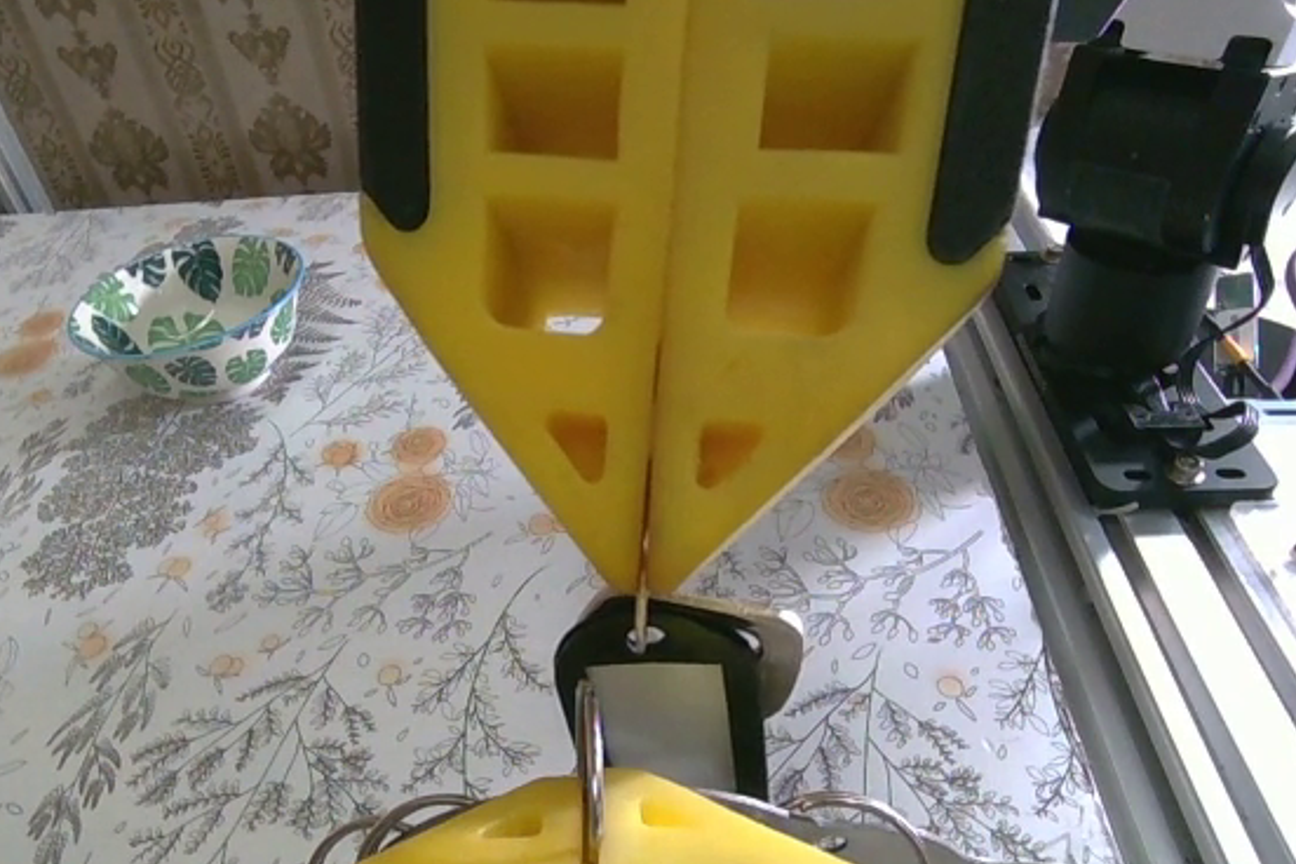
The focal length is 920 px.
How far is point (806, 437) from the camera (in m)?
0.072
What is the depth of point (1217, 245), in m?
0.348
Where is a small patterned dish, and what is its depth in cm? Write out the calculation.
Pixel: (142, 320)
Opposite edges: (69, 318), (294, 318)
Size in the image = 294 - 69 = 225 px
Actual size ≈ 11.9 cm
Distance = focal length * actual size / size in the image = 920 * 11.9 / 225 = 48.7 cm
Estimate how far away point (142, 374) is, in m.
0.454
